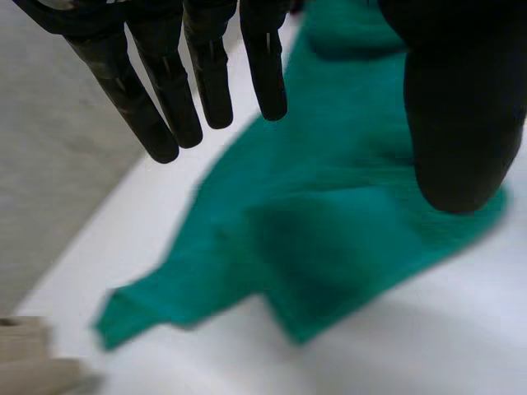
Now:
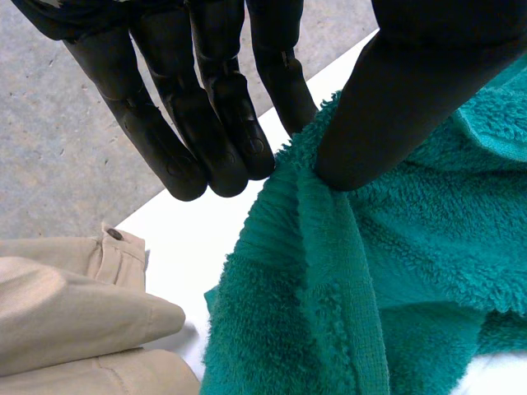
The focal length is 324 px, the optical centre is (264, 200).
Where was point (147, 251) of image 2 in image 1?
[49, 325]
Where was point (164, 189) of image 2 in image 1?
[57, 260]
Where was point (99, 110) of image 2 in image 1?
out of view
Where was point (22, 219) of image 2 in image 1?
out of view
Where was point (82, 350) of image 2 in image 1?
out of view
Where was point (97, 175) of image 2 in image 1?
out of view
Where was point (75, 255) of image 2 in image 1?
out of view
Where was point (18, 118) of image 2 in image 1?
out of view
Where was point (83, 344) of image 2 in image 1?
out of view
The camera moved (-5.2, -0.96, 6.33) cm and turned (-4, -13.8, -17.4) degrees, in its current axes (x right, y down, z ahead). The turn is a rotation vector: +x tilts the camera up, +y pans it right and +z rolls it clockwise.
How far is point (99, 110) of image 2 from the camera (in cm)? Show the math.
Match in image 1: out of view, so can't triangulate
Depth: about 52.0 cm
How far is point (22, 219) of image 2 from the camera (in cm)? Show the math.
Match in image 1: out of view, so can't triangulate
Depth: about 51.5 cm
